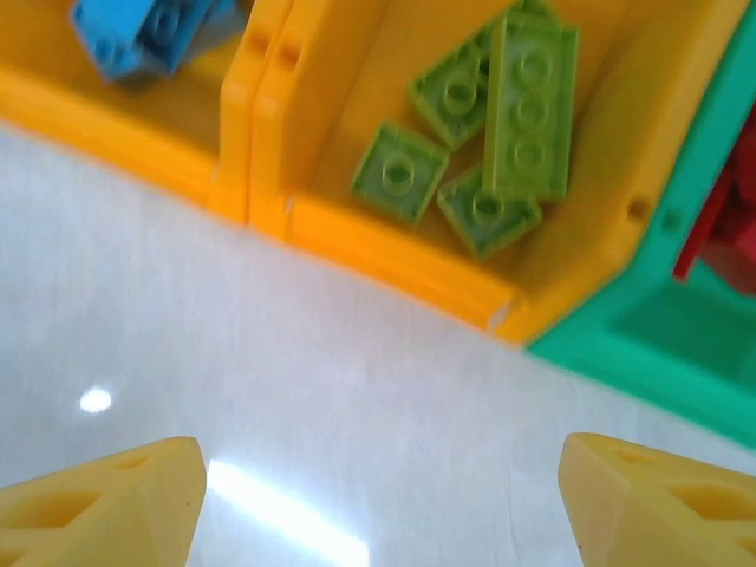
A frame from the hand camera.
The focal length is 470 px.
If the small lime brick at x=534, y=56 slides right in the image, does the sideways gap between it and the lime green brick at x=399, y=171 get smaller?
No.
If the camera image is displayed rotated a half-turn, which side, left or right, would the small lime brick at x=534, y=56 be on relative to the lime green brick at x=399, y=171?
Left.
